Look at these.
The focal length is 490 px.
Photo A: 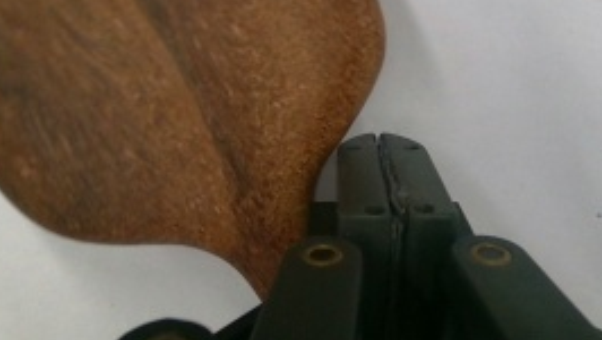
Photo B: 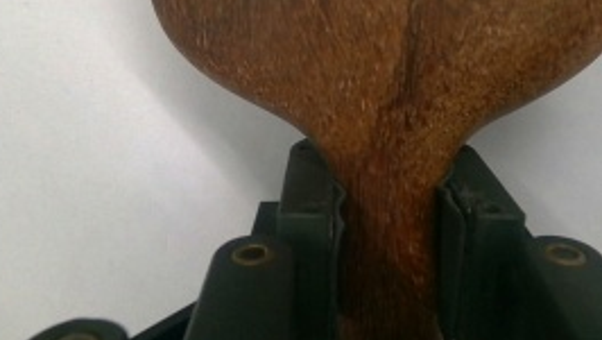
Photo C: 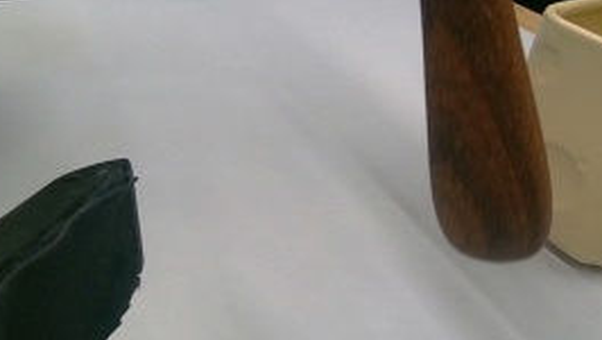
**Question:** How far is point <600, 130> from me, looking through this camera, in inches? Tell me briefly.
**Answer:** By my estimate, point <600, 130> is 7.7 in from the camera.

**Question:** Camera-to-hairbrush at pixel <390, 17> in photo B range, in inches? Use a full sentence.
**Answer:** The hairbrush at pixel <390, 17> in photo B lies at roughly 3.0 in from the camera.

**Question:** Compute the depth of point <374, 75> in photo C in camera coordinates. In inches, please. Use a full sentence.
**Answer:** Point <374, 75> in photo C appears at a camera distance of 15.0 in.

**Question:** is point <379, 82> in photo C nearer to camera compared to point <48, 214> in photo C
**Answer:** No.

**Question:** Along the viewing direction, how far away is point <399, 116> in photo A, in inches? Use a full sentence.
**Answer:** Seen from the camera, point <399, 116> in photo A lies at a depth of 4.5 in.

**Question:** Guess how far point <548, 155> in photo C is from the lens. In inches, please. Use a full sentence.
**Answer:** Point <548, 155> in photo C has a depth from the camera of 8.7 in.

